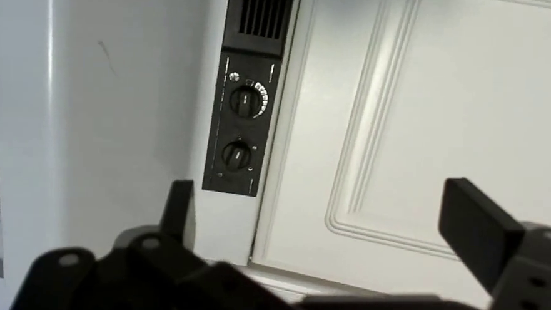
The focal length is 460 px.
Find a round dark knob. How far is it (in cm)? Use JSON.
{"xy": [245, 98], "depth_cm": 37.8}
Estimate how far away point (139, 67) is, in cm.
30.6
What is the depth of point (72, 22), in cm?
24.6
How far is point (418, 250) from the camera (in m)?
0.425
